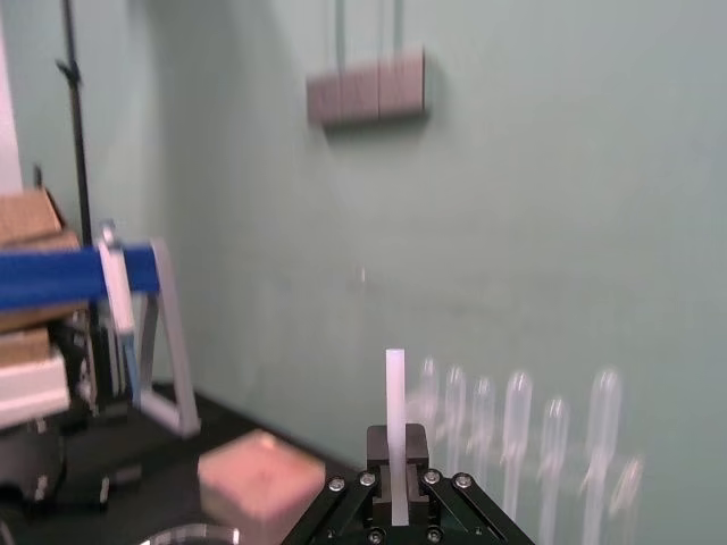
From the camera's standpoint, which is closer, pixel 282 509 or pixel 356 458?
pixel 282 509

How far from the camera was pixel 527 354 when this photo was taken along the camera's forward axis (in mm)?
685

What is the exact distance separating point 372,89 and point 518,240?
35.0 cm

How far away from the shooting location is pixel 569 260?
0.628 meters

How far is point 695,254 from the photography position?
1.751 feet

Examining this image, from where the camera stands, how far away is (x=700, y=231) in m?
0.529

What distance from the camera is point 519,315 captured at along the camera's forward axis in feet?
2.243

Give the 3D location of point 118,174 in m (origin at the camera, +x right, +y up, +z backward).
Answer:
(-0.801, 0.340, -1.429)

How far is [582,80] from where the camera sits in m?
0.587

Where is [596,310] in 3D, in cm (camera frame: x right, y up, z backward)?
(31.6, -4.3, -61.4)

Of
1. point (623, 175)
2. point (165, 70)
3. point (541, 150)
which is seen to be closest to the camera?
point (623, 175)

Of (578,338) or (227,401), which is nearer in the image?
(578,338)

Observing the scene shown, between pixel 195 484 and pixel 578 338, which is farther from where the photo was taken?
pixel 578 338

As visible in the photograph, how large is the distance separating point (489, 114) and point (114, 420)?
0.622m

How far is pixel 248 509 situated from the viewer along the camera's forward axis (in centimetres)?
42.5

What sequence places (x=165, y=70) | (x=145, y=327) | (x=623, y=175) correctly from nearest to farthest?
(x=623, y=175) → (x=145, y=327) → (x=165, y=70)

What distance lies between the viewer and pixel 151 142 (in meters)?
1.278

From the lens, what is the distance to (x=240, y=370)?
3.807ft

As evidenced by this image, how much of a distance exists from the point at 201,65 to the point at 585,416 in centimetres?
111.1

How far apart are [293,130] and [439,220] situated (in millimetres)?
388

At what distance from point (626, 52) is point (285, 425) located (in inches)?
38.35

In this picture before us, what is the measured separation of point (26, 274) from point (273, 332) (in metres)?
0.584

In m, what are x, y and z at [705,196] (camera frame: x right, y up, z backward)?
(0.399, 0.098, -0.523)
